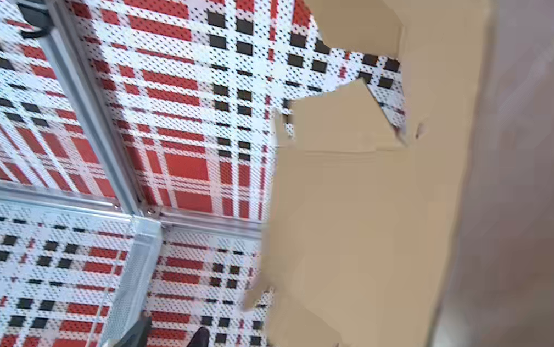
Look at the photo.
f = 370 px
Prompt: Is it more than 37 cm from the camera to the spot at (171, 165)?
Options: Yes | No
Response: Yes

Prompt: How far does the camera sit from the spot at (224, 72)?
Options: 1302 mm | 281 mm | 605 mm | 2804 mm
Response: 605 mm

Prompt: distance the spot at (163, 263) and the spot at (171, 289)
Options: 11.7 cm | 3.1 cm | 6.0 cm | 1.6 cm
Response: 6.0 cm

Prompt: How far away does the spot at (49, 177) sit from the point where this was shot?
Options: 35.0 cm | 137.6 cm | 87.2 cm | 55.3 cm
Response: 87.2 cm

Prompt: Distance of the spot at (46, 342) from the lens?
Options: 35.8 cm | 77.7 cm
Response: 77.7 cm

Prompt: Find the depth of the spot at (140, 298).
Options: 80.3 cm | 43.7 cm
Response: 80.3 cm

